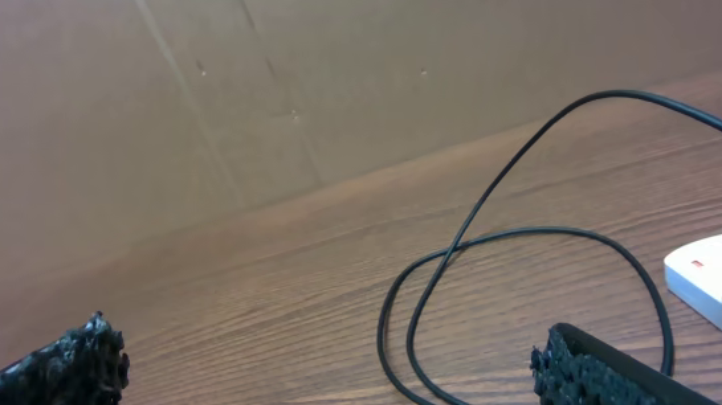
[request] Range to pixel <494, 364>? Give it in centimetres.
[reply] I'd say 30.0 centimeters.
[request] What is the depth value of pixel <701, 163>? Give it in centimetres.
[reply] Around 40.2 centimeters.
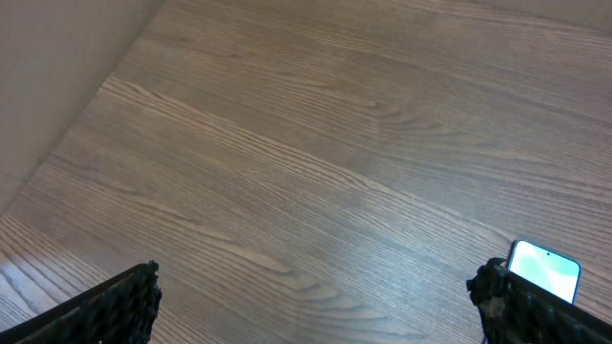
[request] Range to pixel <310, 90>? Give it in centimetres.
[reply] I'd say 51.4 centimeters.
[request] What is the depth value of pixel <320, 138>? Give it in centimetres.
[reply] Around 48.3 centimeters.
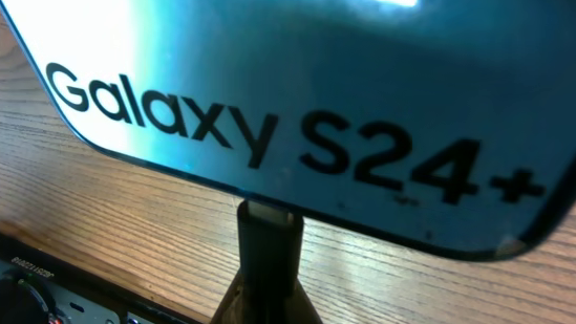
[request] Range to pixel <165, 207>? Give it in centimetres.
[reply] I'd say 26.9 centimeters.
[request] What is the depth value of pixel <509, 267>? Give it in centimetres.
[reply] Around 21.2 centimeters.
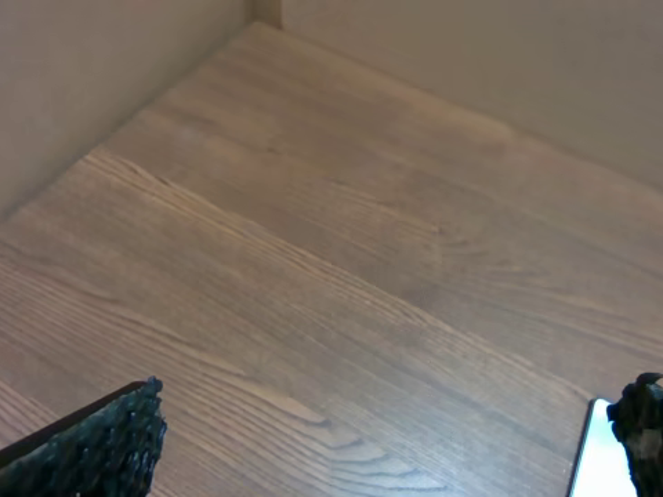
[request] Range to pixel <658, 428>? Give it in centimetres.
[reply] I'd say 8.0 centimeters.
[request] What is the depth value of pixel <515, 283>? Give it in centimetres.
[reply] Around 55.1 centimeters.
